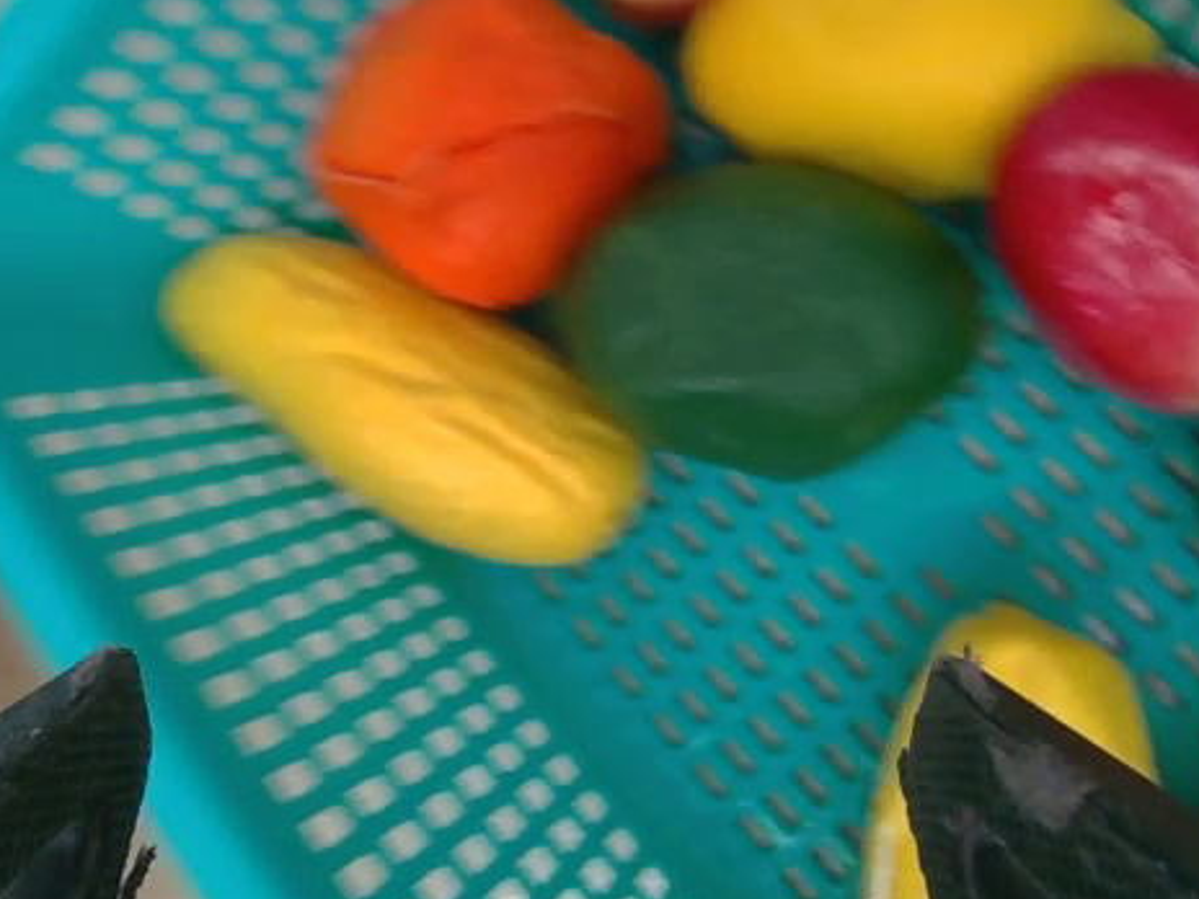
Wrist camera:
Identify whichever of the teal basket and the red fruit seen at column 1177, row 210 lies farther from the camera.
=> The teal basket.
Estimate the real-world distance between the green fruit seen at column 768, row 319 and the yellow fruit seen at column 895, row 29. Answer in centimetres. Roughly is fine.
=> 6 cm.
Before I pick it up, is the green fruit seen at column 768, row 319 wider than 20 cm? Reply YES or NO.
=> NO.
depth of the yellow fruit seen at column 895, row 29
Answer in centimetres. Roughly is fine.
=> 19 cm.
